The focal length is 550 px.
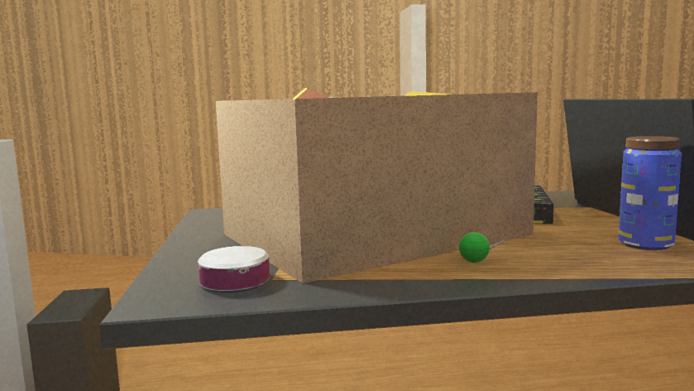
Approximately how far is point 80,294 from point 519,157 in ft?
5.655

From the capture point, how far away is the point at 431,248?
0.765 m

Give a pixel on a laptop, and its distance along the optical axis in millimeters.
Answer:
[606, 145], 965 millimeters

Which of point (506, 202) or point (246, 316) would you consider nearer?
point (246, 316)

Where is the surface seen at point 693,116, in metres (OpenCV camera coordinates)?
(0.475, -0.108, 0.760)

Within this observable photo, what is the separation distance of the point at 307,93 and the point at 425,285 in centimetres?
33.8

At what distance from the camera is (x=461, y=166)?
2.533ft

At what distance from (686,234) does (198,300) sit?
704 mm

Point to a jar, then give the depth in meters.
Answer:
[649,192], 0.751 meters

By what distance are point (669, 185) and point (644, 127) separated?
0.148m

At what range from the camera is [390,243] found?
2.390ft

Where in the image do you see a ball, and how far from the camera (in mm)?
(474, 247), 713 mm

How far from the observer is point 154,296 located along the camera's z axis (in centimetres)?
64.0

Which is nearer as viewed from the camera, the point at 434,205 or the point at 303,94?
the point at 434,205

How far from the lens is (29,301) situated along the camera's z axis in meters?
2.044

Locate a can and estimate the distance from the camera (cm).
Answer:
(234, 269), 63.6 cm

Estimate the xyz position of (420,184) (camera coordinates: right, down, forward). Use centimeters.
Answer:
(9.9, -1.5, 74.0)

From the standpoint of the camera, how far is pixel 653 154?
2.434ft

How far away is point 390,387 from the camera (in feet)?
6.895

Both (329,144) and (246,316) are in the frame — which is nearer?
(246,316)

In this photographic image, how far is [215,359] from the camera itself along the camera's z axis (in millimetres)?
2366
